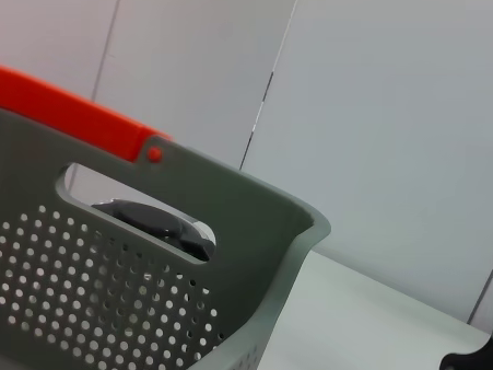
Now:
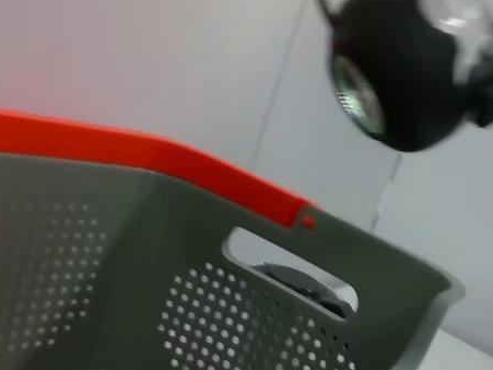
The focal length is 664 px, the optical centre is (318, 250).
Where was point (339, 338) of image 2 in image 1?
[198, 283]
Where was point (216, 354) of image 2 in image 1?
[60, 307]
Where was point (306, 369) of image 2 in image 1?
[163, 318]
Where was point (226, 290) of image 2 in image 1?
[65, 235]
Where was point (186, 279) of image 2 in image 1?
[16, 225]
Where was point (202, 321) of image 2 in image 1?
[40, 271]
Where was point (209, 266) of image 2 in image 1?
[42, 209]
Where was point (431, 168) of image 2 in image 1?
[302, 87]
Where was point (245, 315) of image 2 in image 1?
[89, 263]
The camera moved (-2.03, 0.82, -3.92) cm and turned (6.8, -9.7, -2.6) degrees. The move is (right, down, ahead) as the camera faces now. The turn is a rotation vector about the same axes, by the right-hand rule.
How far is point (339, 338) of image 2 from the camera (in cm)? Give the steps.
In image 1: (198, 283)
Lens distortion: small
Without the rotation = (198, 283) rotated by (-6.8, 9.7, 2.6) degrees = (308, 359)
Parallax in x = 308 - 339 = -31 px
Pixels from centre = 308 - 318 = -10 px
Depth = (focal length × move right - pixels from centre × move ahead) / parallax = (664 × (-2.03) - (-10) × (-3.92)) / (-31) = (-1347.92 - 39.2) / (-31) = -1387.12 / (-31) = 44.7 cm
